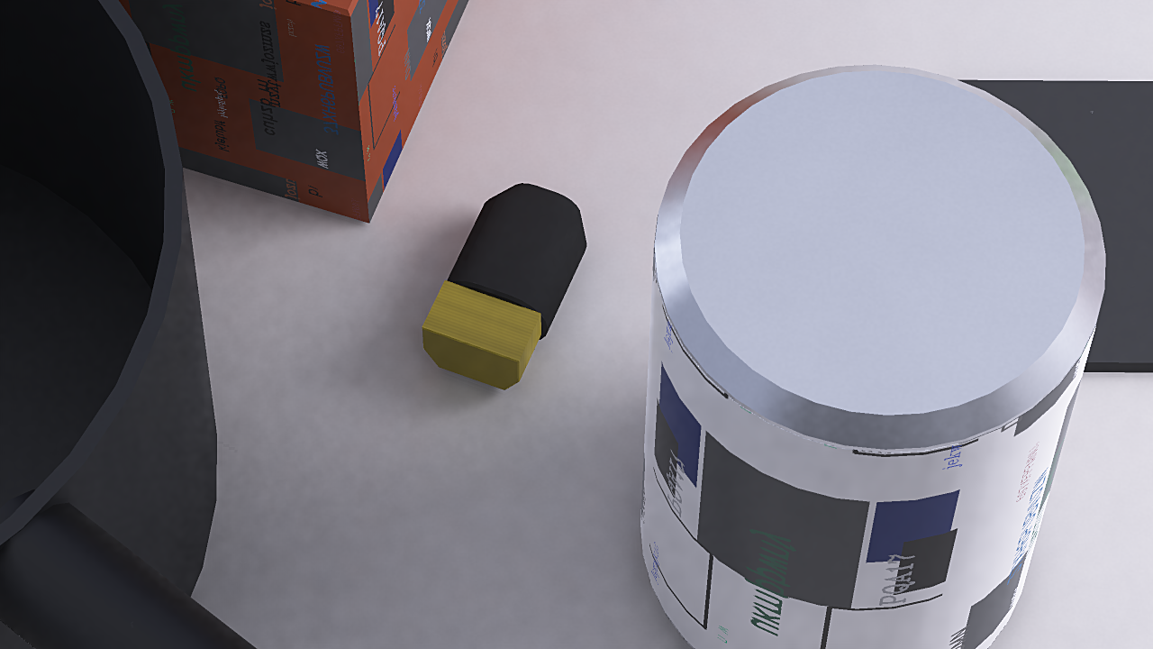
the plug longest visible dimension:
41 mm.
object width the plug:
22 mm.
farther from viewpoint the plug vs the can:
The plug.
